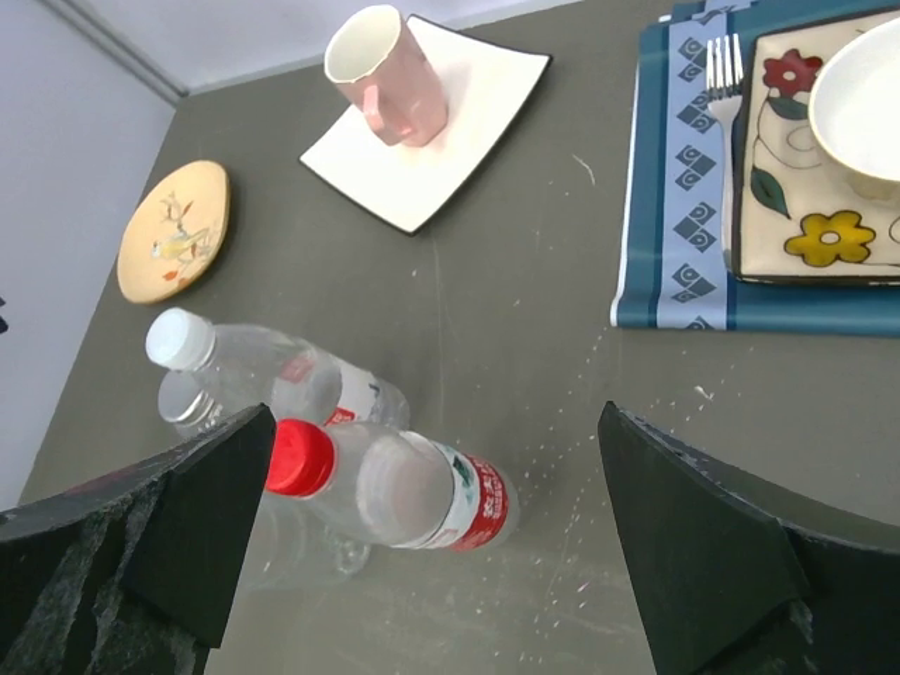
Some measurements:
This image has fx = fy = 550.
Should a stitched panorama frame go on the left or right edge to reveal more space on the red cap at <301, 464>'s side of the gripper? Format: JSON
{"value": "left"}
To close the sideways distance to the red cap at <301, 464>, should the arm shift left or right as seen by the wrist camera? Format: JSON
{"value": "left"}
